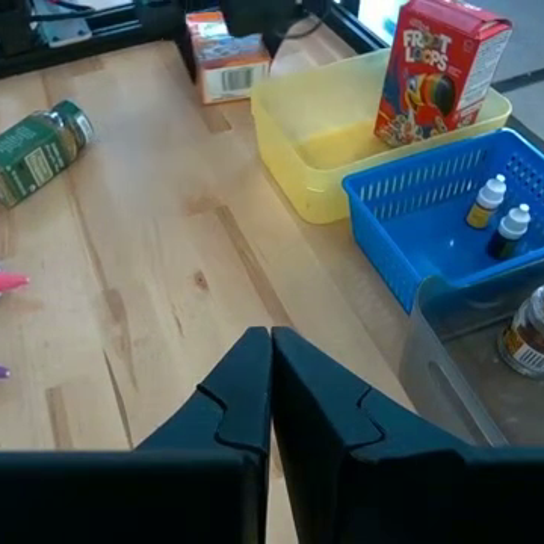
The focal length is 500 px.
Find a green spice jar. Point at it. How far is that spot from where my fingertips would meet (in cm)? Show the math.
Where the fingertips would meet: at (281, 353), depth ≈ 10.9 cm
Green spice jar: at (34, 150), depth ≈ 42.8 cm
Ahead = object depth - fingertip depth = 42.8 - 10.9 = 31.9 cm
Right of the fingertips ≈ -18.4 cm
Down from the fingertips ≈ -12.2 cm
Total distance = √(ahead² + right² + down²) = √(31.9² + (-18.4)² + (-12.2)²) = 38.8 cm
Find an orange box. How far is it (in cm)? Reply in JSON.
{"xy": [231, 59], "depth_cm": 48.8}
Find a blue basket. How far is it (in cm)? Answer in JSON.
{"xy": [413, 194], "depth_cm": 39.1}
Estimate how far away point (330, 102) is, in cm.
45.5
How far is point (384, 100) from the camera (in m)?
0.441
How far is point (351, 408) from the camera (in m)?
0.069
